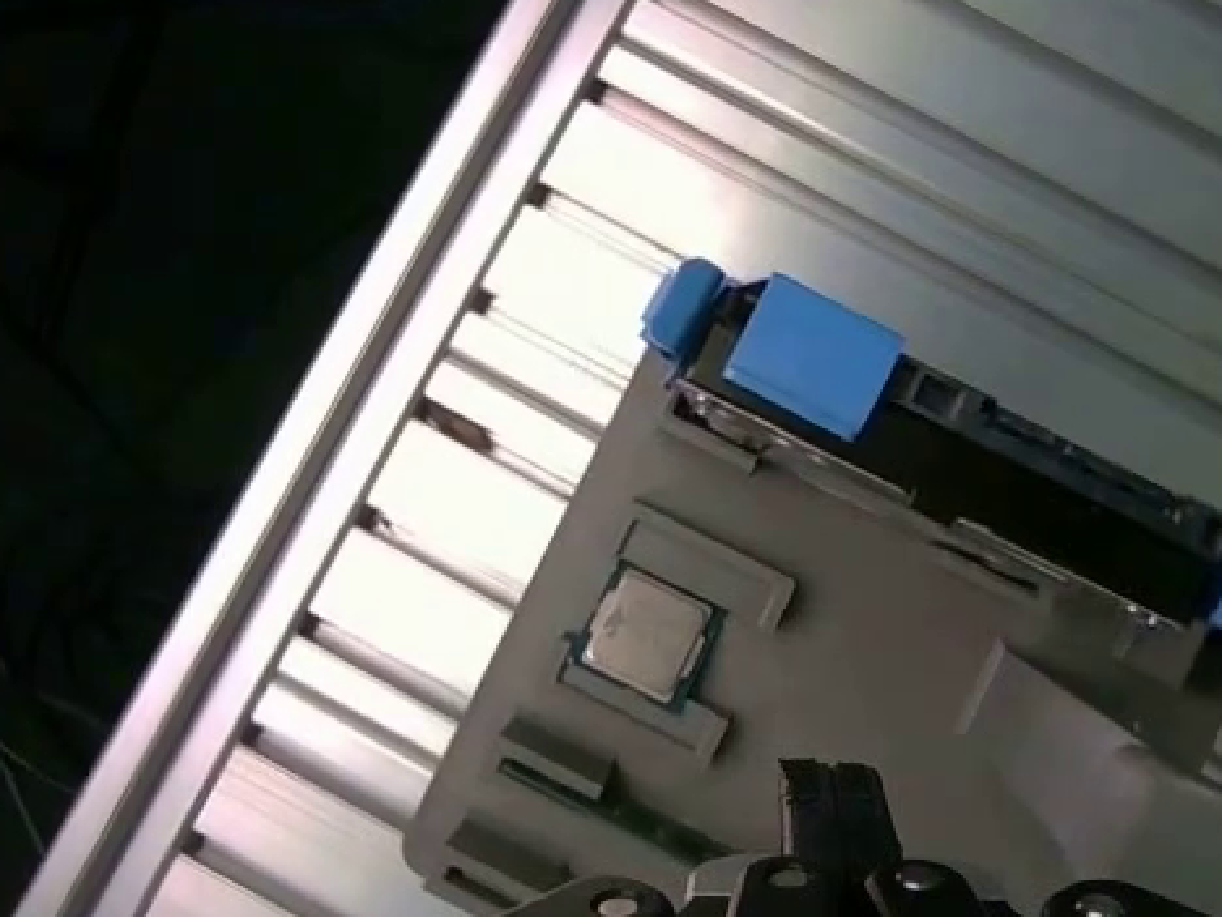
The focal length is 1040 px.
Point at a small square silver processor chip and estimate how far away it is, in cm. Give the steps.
Pixel: (648, 623)
Edge pixels: (598, 611), (696, 660)
Apparent span = sqrt((696 - 598)^2 + (660 - 611)^2) = 110 px
True span ≈ 3.4 cm
Depth = focal length * true span / apparent span = 1040 * 3.4 / 110 = 32.1 cm
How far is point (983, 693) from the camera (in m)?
0.327
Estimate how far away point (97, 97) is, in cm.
113.9
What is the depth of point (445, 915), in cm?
33.0
